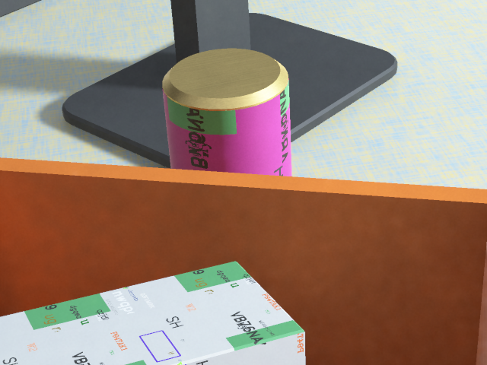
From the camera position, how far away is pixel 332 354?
490 millimetres

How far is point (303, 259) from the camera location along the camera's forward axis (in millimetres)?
463

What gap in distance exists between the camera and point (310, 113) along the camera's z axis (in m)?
0.729

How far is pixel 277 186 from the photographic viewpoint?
0.447m

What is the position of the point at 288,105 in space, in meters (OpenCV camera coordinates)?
(0.024, -0.040, 0.544)

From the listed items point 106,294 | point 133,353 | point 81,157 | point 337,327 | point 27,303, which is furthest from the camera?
point 81,157

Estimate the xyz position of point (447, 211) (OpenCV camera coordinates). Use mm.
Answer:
(86, 12, 434)

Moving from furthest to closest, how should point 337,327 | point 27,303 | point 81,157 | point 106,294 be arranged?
point 81,157 > point 27,303 > point 337,327 > point 106,294

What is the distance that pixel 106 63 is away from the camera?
839 millimetres

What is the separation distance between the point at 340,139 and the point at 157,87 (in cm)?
15.1

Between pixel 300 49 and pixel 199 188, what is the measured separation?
386mm

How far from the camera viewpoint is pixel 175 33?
0.757 metres

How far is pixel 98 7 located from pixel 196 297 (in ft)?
1.948

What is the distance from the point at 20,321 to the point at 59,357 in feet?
0.101

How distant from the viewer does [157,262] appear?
482 mm

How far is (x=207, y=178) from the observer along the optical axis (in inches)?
17.96

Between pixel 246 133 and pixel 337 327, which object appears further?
pixel 246 133

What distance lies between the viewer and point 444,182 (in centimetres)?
66.3

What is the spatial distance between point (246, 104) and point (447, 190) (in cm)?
12.2

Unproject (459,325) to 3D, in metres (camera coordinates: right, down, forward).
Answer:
(0.097, 0.064, 0.465)

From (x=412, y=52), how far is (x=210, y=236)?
1.341 ft

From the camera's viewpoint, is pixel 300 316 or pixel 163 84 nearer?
pixel 300 316

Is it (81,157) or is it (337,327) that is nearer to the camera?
(337,327)
